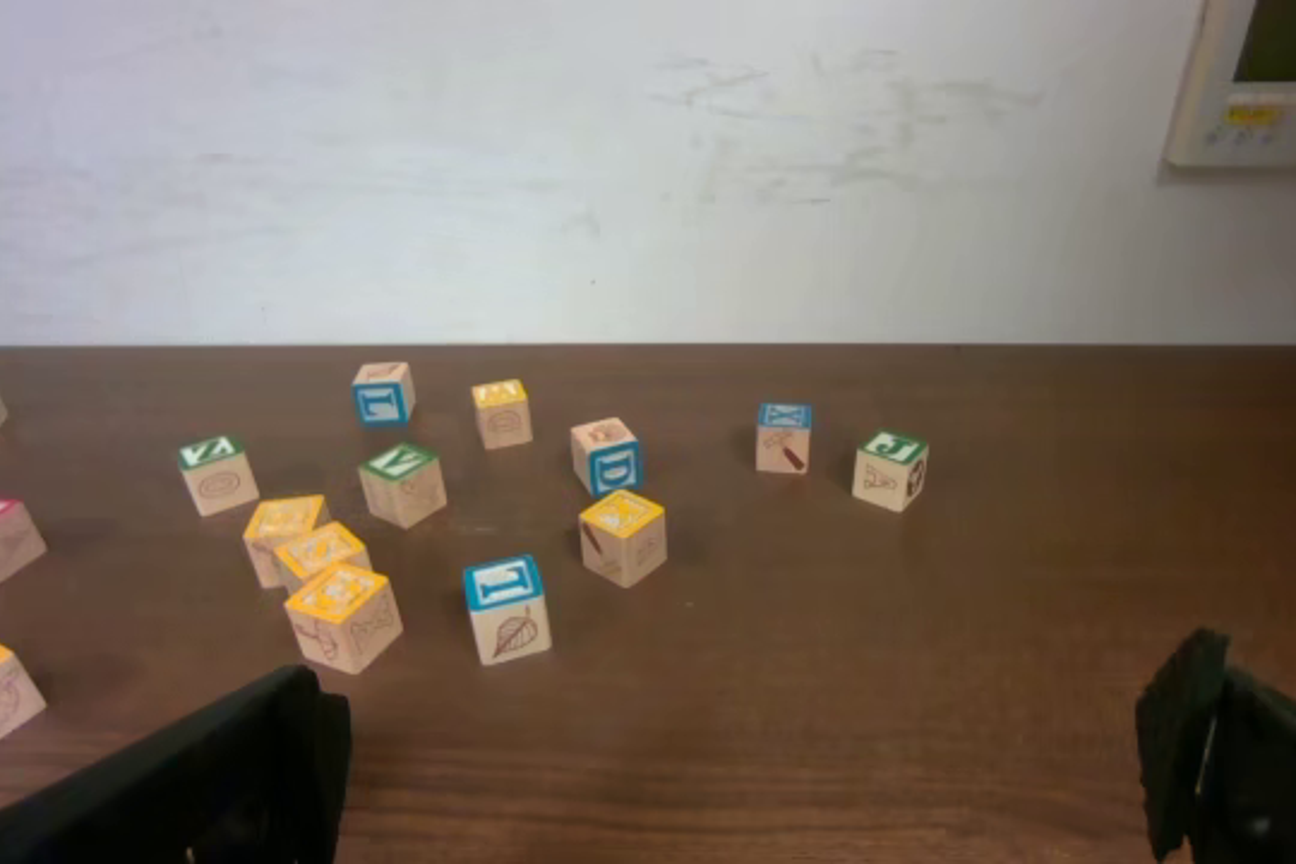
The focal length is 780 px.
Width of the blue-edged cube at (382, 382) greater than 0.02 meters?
Yep
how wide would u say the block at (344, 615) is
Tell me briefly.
0.043 meters or so.
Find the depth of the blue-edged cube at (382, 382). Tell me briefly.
The camera is 0.496 meters from the blue-edged cube at (382, 382).
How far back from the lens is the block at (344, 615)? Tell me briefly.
The depth is 0.312 meters.
